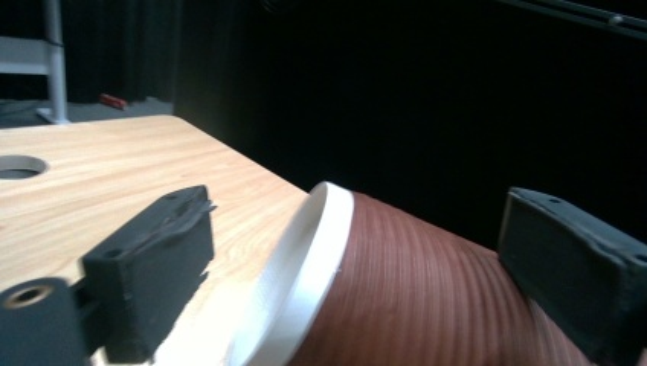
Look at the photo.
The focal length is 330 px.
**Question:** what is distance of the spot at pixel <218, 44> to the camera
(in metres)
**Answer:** About 1.197 m

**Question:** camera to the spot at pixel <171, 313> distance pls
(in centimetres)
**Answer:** About 7.7 cm

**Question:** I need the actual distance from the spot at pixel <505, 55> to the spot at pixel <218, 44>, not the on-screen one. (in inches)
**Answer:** About 36.8 in

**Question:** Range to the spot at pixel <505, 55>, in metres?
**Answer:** About 0.841 m

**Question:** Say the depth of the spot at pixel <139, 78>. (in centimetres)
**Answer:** About 200.6 cm

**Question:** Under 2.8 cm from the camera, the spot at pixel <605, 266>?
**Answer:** Nope

